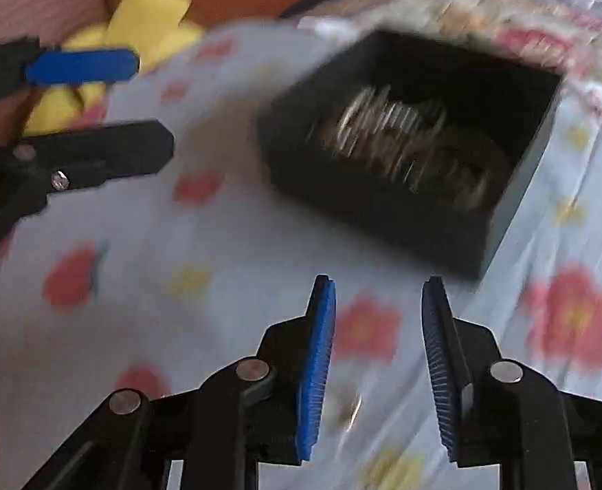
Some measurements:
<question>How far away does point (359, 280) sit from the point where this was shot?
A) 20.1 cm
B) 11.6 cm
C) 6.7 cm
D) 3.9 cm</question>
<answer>A)</answer>
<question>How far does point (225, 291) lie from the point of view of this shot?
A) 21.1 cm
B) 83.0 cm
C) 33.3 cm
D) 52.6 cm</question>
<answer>A)</answer>
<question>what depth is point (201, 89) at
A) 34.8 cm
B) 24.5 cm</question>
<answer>A)</answer>
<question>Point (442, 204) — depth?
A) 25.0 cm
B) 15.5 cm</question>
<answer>B)</answer>
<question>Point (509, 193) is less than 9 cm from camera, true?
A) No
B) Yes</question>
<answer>A)</answer>
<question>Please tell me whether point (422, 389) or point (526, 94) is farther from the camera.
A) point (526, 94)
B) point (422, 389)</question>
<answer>A)</answer>
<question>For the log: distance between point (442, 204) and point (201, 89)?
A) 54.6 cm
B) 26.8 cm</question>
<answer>B)</answer>
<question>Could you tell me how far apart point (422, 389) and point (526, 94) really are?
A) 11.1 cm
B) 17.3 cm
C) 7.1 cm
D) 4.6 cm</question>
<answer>B)</answer>
